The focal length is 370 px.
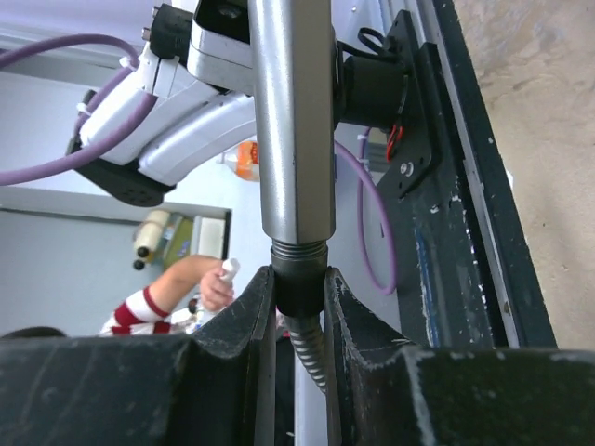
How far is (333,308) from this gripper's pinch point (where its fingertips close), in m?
0.048

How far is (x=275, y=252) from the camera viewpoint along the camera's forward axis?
0.418 feet

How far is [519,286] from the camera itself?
0.218 meters

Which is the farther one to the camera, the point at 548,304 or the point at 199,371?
the point at 548,304

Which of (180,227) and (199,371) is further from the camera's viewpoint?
(180,227)

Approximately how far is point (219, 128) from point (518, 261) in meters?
0.286

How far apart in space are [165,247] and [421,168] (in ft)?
5.946

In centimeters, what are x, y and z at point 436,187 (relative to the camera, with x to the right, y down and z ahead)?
(10.9, -3.4, 30.2)

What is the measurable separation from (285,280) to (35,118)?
2205 mm

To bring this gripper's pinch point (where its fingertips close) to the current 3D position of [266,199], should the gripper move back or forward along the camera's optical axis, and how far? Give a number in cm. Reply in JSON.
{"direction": "back", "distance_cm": 2.8}

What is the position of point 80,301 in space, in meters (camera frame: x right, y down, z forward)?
(-1.106, 0.359, 1.784)

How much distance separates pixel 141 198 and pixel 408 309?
13.66 inches

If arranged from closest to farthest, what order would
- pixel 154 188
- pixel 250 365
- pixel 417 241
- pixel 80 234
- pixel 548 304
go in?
pixel 250 365, pixel 548 304, pixel 417 241, pixel 154 188, pixel 80 234

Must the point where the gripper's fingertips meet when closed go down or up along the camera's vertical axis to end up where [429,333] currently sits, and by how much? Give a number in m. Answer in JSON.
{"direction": "down", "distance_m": 0.063}

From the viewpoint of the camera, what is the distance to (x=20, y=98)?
5.970 ft

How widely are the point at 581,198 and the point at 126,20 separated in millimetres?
686

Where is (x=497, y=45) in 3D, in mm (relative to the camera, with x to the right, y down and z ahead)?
(132, -126, 248)

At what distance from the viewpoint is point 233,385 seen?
0.204 ft

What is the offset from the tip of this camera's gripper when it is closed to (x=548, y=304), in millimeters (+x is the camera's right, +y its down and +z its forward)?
(130, 22, 42)

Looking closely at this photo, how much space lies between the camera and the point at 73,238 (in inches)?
75.33

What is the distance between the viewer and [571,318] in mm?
179

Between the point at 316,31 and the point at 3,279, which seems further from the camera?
the point at 3,279

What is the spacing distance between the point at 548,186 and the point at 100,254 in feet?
6.849

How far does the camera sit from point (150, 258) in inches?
74.41

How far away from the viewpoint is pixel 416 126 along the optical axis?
32.5 centimetres

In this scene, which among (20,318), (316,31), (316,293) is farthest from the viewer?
(20,318)

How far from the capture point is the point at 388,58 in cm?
36.9
